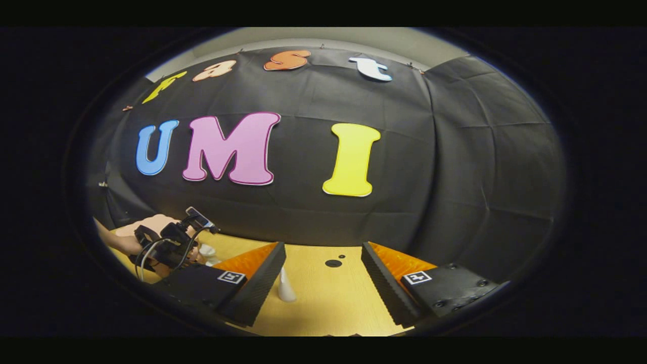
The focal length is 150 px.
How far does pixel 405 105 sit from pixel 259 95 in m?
0.536

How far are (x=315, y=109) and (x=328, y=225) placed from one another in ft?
1.448

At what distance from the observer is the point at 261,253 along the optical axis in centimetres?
11.5

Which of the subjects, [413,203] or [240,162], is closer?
[240,162]

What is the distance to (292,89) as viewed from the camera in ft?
1.212

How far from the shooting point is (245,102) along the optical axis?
0.359 metres

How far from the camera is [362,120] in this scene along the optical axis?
16.86 inches

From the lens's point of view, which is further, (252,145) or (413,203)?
(413,203)

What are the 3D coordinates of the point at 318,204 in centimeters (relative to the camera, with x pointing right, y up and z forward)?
(-1.8, -3.8, 49.8)

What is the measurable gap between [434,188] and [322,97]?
1.954ft

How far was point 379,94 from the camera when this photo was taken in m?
0.401

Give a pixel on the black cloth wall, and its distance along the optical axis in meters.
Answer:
(313, 151), 0.443 meters

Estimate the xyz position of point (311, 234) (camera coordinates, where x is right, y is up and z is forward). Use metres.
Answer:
(-0.046, -0.166, 0.536)

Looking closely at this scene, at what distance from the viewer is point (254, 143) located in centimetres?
40.7

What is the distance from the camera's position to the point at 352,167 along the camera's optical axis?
0.470 metres

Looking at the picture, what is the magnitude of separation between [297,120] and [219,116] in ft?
0.969

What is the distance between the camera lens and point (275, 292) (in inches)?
11.21

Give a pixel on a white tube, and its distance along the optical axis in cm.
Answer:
(285, 288), 27.4 cm
